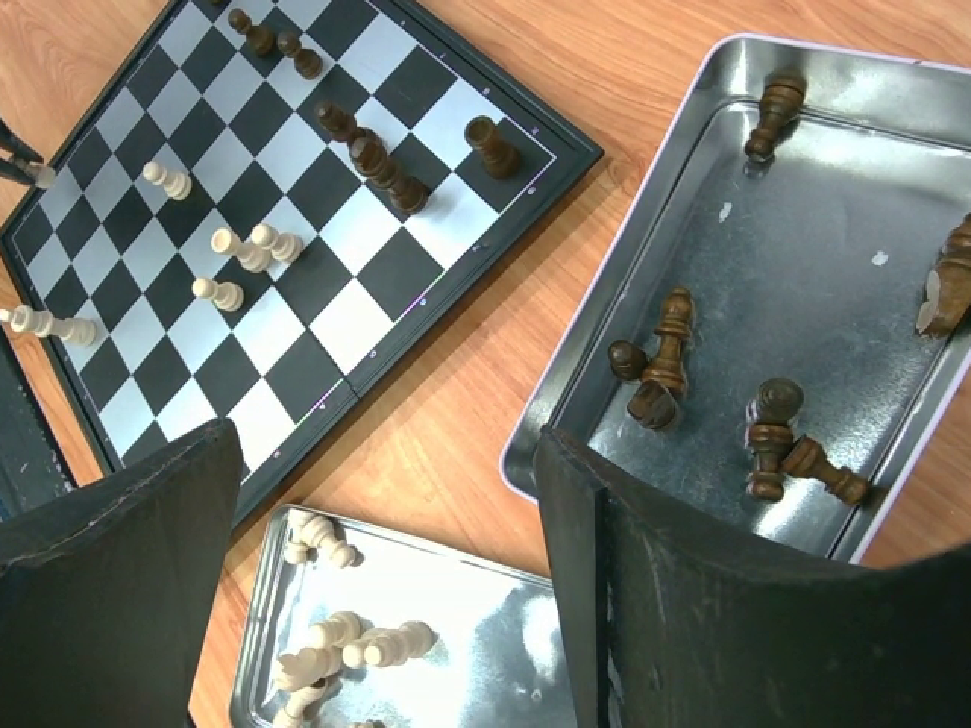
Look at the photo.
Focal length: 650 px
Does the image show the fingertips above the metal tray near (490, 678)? Yes.
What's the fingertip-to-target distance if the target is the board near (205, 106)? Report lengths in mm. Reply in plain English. 331 mm in a straight line.
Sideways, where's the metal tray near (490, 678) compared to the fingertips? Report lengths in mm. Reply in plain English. From here, 41 mm to the right.
